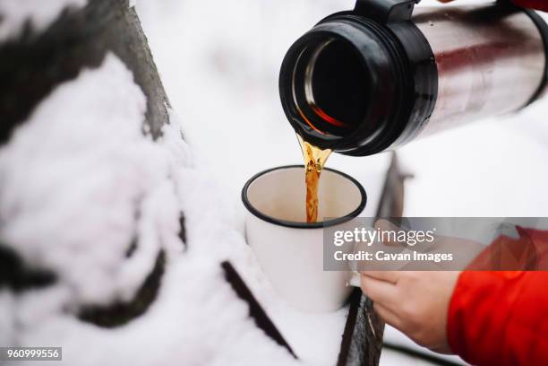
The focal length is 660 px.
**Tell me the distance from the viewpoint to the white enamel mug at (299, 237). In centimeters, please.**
I'd estimate 41.1 centimeters.

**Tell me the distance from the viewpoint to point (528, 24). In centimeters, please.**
I'd estimate 53.2 centimeters.

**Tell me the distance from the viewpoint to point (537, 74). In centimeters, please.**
I'd estimate 54.2 centimeters.

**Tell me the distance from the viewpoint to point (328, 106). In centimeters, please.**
I'd estimate 45.6 centimeters.

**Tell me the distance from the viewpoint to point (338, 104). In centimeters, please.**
I'd estimate 45.3 centimeters.

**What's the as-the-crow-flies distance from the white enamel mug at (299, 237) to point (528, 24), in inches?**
Close to 10.9 inches.

